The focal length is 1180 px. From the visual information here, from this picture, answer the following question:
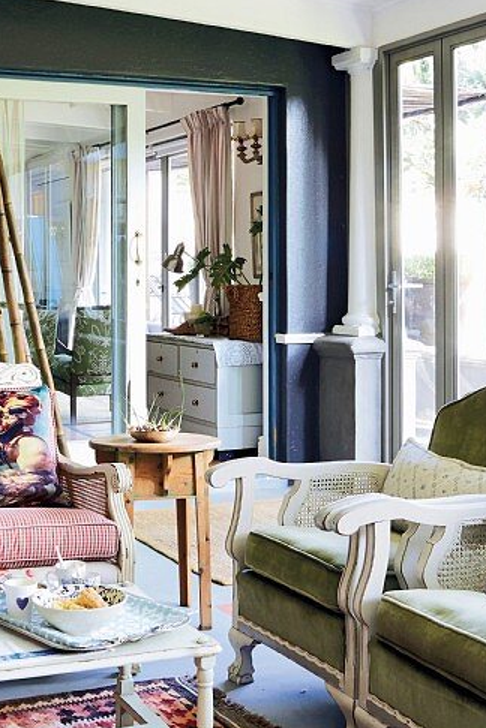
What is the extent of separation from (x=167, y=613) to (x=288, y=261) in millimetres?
4436

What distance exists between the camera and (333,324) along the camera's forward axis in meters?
7.37

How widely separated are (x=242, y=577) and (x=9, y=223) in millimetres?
2878

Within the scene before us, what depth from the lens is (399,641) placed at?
3.05 m

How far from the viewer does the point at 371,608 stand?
10.4 feet

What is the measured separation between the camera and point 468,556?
338 cm

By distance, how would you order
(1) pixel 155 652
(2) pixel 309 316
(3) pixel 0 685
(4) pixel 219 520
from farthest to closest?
1. (2) pixel 309 316
2. (4) pixel 219 520
3. (3) pixel 0 685
4. (1) pixel 155 652

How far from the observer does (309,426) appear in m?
7.43

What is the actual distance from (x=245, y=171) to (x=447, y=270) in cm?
281

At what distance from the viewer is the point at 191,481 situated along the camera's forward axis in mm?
4410

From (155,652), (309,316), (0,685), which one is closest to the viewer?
(155,652)

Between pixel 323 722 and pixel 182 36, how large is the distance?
14.4 feet

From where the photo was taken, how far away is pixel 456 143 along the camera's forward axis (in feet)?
20.9

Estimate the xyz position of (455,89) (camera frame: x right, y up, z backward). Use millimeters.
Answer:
(1146, 1494, -6389)

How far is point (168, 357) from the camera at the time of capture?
8.46 metres

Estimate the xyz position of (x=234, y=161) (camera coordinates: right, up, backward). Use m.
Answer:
(-0.06, 1.56, -8.96)

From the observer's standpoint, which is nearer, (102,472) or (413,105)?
(102,472)

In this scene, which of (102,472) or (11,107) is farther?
(11,107)

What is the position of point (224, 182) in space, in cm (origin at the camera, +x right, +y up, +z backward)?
(-15, 141, -905)

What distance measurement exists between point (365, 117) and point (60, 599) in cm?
475

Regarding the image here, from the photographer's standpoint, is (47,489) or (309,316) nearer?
(47,489)

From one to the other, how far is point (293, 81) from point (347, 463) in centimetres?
377

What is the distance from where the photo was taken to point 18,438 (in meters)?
4.18
